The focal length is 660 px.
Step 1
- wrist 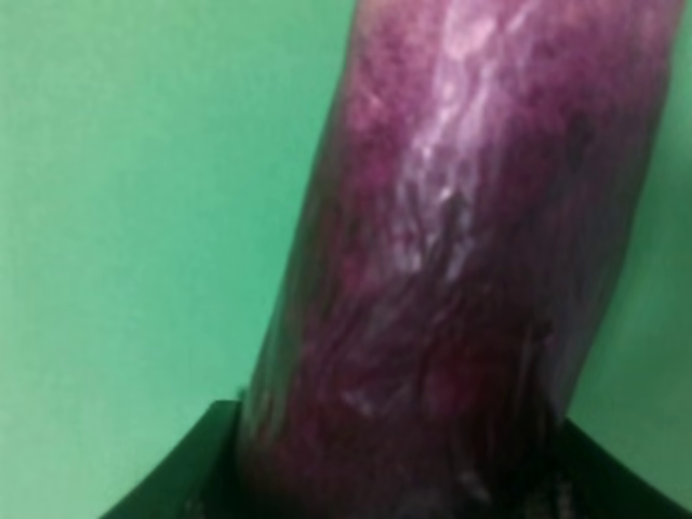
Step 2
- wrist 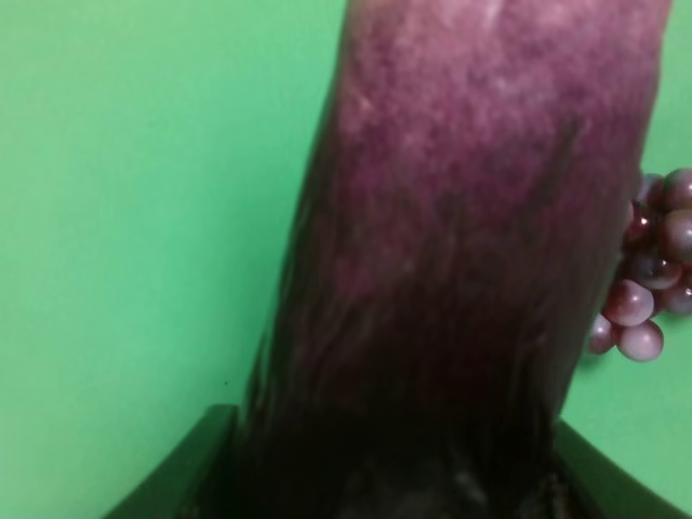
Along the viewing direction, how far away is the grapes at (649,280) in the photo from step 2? 267 mm
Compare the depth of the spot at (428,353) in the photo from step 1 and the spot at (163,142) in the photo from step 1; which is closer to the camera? the spot at (428,353) in the photo from step 1
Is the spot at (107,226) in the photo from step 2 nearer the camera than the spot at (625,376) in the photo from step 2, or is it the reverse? the spot at (107,226) in the photo from step 2
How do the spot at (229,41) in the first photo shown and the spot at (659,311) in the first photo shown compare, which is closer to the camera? the spot at (229,41) in the first photo shown
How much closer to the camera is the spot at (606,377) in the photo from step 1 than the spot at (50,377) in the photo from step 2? 163 mm
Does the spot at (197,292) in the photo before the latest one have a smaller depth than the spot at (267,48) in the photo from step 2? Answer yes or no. yes
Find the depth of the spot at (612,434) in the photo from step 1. 142 mm
